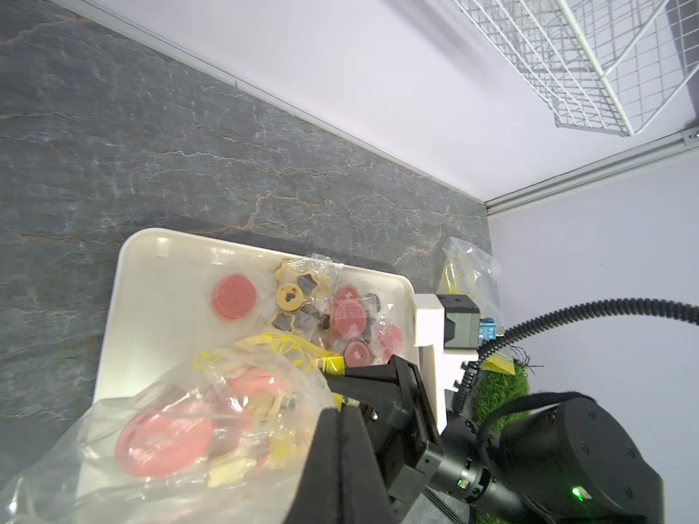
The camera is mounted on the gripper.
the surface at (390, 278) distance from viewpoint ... 47 cm.
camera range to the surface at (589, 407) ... 18 cm.
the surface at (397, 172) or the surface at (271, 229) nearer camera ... The surface at (271, 229).
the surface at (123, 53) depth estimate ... 29 cm.
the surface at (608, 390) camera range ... 62 cm.
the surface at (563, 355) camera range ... 68 cm.
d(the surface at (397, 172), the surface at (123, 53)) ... 42 cm.
